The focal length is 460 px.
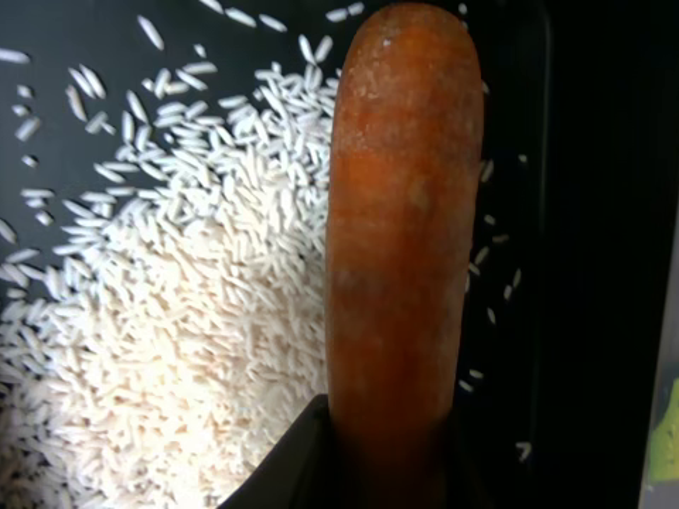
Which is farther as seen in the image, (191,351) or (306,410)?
(191,351)

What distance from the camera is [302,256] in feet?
0.434

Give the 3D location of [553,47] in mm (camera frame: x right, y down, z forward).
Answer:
(68, -65, 138)

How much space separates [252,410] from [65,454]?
48mm

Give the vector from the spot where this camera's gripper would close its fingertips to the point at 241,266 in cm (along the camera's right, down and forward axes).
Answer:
(-3.5, -3.1, 3.4)

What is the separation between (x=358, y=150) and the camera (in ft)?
0.267

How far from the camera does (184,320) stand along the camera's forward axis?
12.7cm

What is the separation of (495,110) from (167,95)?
0.305 feet

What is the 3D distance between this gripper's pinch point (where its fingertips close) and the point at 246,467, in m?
0.068

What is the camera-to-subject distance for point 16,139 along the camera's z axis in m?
0.109

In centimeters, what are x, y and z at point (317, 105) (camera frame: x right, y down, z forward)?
(-0.6, -4.0, 12.4)

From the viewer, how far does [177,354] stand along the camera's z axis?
0.128m

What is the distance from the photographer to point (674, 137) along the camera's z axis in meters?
0.111

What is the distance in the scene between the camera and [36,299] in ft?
0.385

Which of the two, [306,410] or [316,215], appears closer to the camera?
[306,410]

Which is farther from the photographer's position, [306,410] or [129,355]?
[129,355]

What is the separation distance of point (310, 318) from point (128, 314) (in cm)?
4.8

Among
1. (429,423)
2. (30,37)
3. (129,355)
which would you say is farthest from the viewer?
(129,355)

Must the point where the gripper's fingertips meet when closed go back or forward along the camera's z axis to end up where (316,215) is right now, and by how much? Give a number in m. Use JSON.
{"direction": "forward", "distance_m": 0.036}

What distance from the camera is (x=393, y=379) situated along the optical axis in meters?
0.081

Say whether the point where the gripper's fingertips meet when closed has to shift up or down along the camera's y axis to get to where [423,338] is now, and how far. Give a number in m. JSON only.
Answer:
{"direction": "up", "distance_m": 0.019}

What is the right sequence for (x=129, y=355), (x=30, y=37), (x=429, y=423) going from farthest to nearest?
(x=129, y=355), (x=30, y=37), (x=429, y=423)

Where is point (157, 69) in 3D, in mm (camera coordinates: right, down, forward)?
(-43, -44, 113)

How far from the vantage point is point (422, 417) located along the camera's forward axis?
81 millimetres

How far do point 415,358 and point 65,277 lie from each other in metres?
0.089

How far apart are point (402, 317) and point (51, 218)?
0.087 m

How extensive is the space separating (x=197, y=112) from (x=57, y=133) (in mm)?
31
